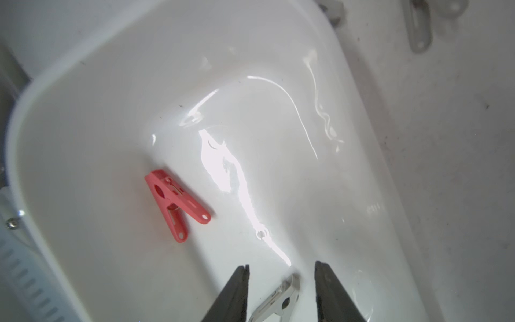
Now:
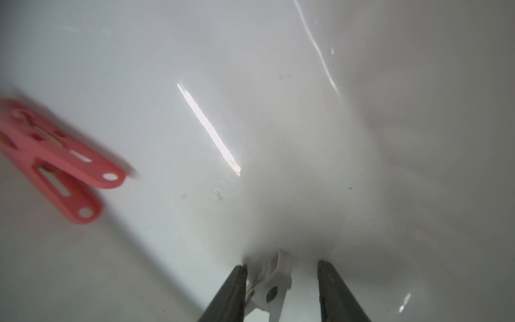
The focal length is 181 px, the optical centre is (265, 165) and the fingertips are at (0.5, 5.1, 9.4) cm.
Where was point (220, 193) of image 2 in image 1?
[262, 233]
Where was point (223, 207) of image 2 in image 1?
[262, 242]
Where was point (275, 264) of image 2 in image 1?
[289, 283]
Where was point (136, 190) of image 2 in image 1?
[214, 226]
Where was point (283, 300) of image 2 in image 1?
[293, 308]
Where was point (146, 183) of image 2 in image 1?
[221, 223]
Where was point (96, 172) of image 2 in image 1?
[199, 214]
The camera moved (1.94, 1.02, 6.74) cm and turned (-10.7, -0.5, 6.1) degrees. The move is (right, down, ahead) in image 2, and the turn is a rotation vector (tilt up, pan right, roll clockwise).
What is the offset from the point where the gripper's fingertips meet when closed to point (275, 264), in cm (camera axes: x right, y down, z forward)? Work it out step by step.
Same point in image 1: (289, 283)
Lens distortion: small, but non-square pixels can throw off triangulation
Depth: about 9.5 cm
Right of the camera: about 0.5 cm
Down from the camera: about 4.9 cm
Offset = (right, down, depth) - fingertips = (0.5, 4.9, 9.5) - (0.5, 5.1, 9.4) = (0.0, -0.2, 0.1) cm
Between the fingers? yes
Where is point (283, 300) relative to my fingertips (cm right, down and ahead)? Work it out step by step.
Same point in image 1: (293, 308)
Lens distortion: small, but non-square pixels can throw off triangulation
Depth: about 9.2 cm
Right of the camera: about 0.9 cm
Down from the camera: about 6.4 cm
Offset = (right, down, depth) - fingertips = (0.9, 6.4, 9.2) - (0.5, 5.1, 9.4) = (0.4, 1.3, -0.2) cm
Between the fingers? maybe
